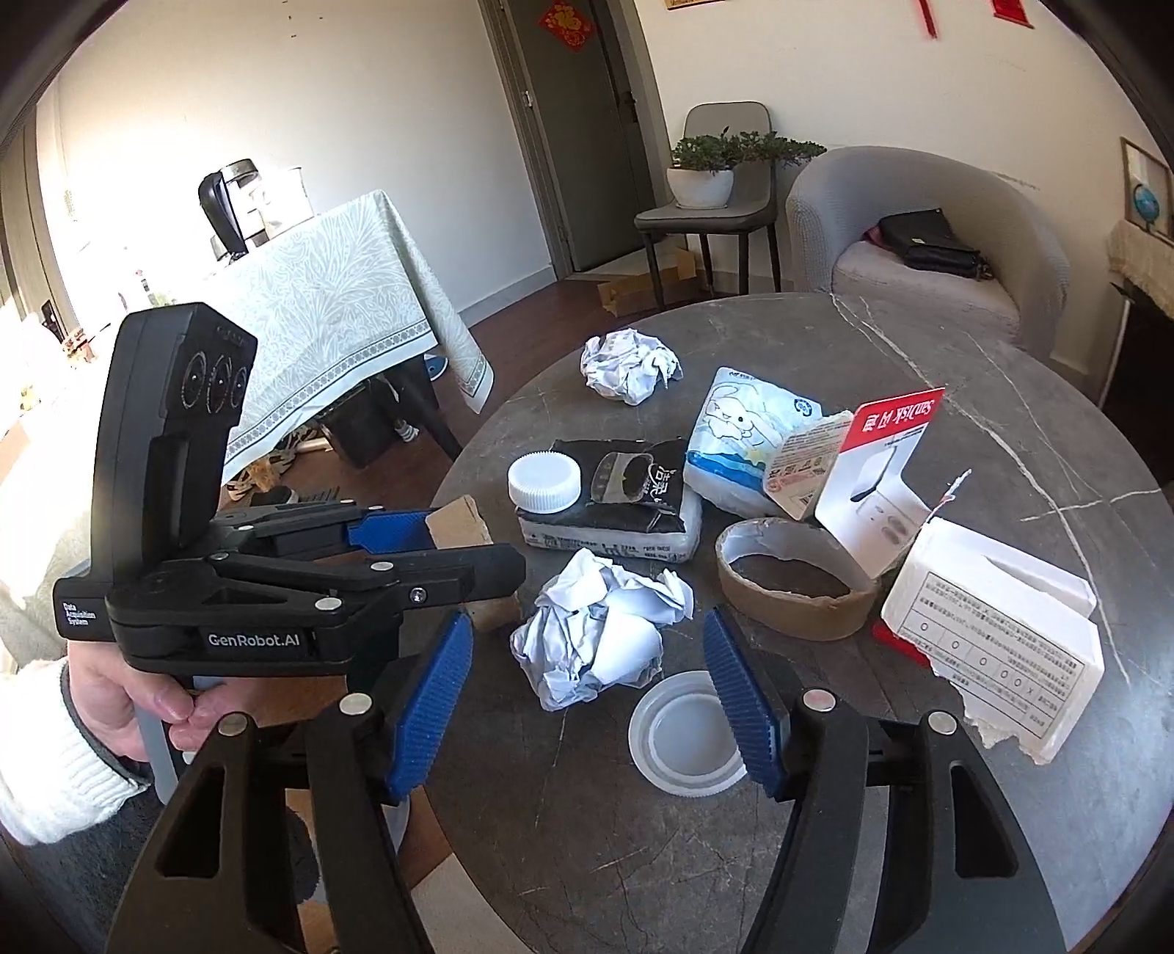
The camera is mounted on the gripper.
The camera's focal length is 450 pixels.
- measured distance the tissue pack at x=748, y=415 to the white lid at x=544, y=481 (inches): 4
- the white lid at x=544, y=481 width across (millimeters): 30
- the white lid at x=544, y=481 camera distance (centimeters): 18
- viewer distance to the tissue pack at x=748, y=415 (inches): 7
